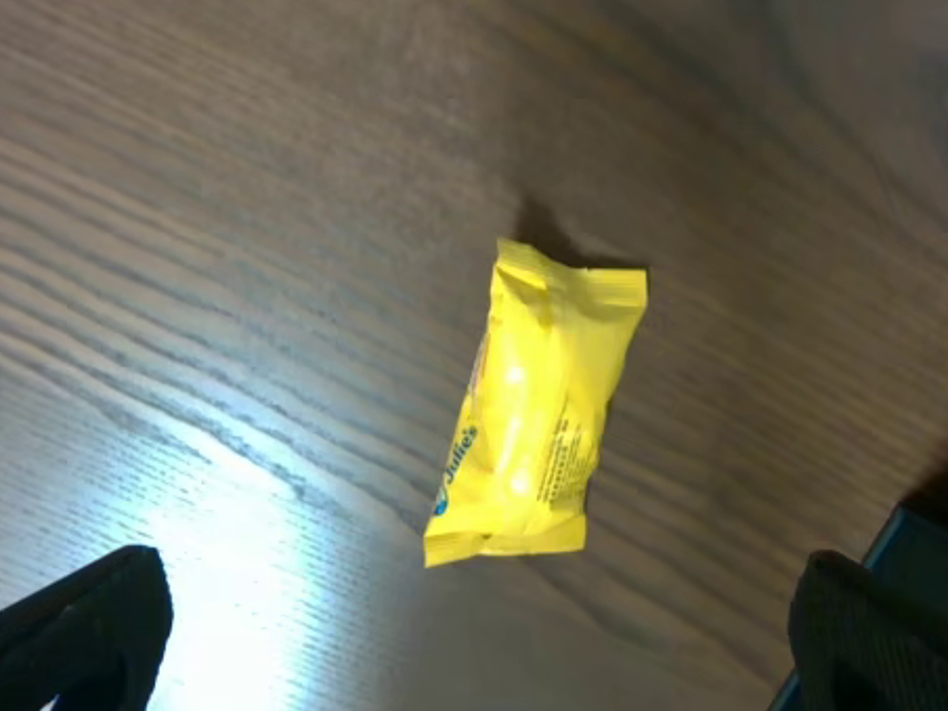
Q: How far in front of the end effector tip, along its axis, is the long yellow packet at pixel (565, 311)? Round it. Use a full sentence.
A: The forward distance from the fingertips along the approach axis to the long yellow packet at pixel (565, 311) is 0.14 m.
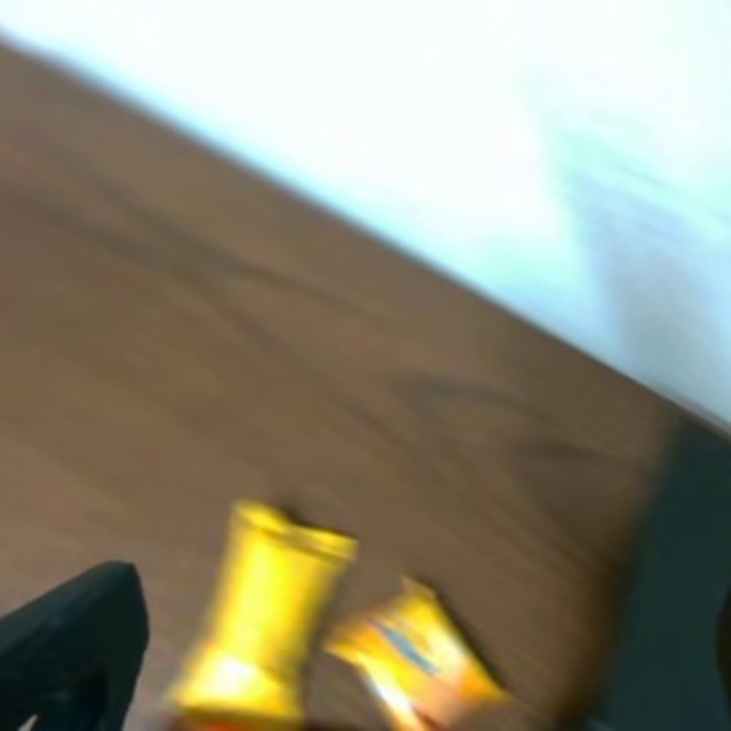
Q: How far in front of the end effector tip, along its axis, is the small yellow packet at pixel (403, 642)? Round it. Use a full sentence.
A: The forward distance from the fingertips along the approach axis to the small yellow packet at pixel (403, 642) is 0.19 m.
